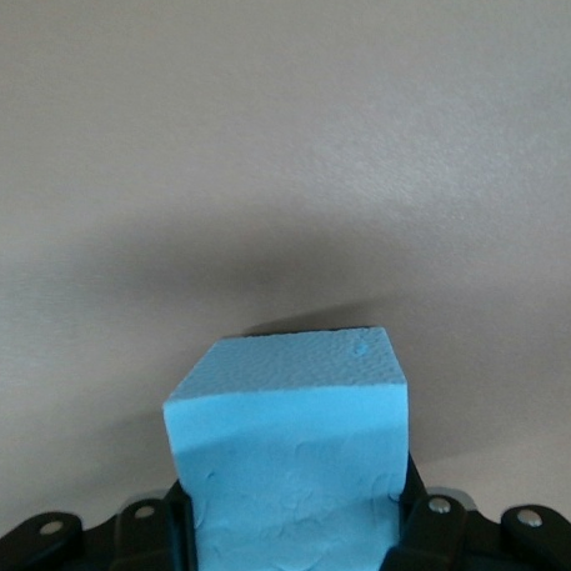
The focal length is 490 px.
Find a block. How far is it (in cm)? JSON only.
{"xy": [287, 426], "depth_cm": 11.8}
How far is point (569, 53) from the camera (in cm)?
16.9
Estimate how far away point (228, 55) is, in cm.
16.9
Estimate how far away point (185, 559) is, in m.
0.12
